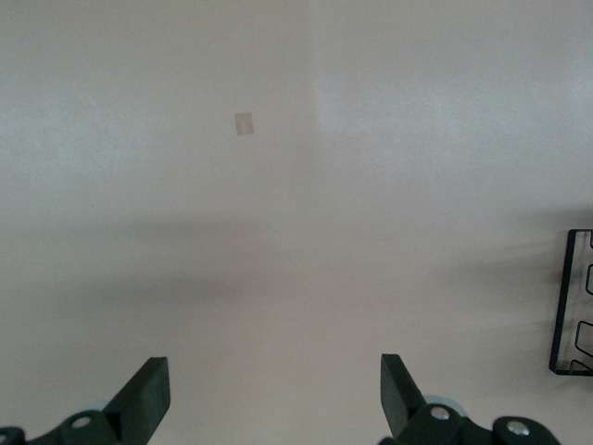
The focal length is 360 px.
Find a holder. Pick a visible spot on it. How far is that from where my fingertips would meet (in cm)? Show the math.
Where the fingertips would meet: pixel (276, 362), depth ≈ 16.4 cm
Holder: pixel (575, 306), depth ≈ 53.6 cm
Forward = object depth − fingertip depth = 53.6 − 16.4 = 37.2 cm
Right of the fingertips ≈ 42.6 cm
Down from the fingertips ≈ 5.8 cm
Distance = √(forward² + right² + down²) = √(37.2² + 42.6² + 5.8²) = 56.9 cm
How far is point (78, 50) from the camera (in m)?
0.488
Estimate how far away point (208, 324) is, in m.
0.553
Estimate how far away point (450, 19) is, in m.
0.477
